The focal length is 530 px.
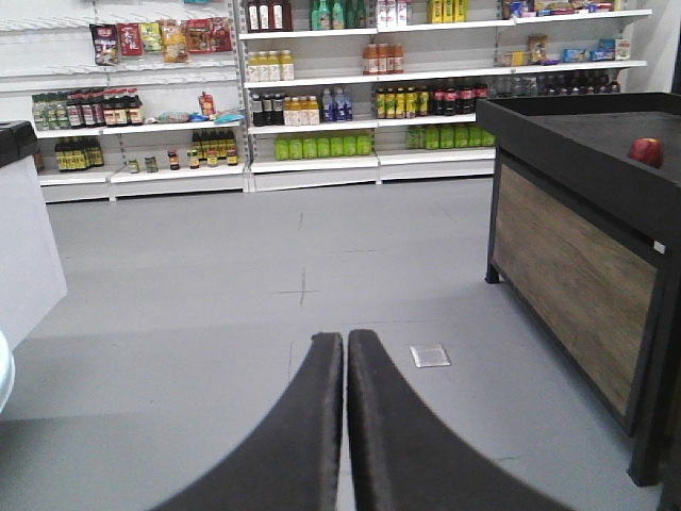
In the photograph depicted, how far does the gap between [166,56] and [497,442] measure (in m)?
3.343

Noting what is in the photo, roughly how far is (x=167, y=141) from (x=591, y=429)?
11.098 ft

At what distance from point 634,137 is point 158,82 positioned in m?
3.194

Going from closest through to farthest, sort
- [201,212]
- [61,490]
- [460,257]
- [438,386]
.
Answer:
[61,490], [438,386], [460,257], [201,212]

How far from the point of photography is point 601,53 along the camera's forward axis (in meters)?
3.730

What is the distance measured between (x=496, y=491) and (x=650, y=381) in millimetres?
1302

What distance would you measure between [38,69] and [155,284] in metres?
2.304

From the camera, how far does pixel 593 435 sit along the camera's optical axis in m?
1.399

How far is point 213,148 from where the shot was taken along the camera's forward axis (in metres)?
3.785

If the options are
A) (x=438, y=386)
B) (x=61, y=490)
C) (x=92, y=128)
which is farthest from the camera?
(x=92, y=128)

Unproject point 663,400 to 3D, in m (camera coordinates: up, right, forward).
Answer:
(-0.348, 0.695, 1.133)

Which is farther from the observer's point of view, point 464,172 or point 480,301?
point 464,172

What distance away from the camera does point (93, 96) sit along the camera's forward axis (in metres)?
3.590

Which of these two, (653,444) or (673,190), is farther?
(653,444)

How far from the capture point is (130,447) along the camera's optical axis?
4.756ft

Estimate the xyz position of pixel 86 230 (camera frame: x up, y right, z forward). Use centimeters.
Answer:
(4.6, -147.7, 312.4)

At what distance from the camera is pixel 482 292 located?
217.4cm

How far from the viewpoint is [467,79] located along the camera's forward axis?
3789 millimetres

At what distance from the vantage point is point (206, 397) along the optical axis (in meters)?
1.629

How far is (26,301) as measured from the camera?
1.396 metres

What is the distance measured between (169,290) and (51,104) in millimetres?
2105

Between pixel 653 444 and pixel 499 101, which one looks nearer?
pixel 653 444

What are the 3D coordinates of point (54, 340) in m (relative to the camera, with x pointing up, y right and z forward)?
(-0.381, -1.058, 1.989)
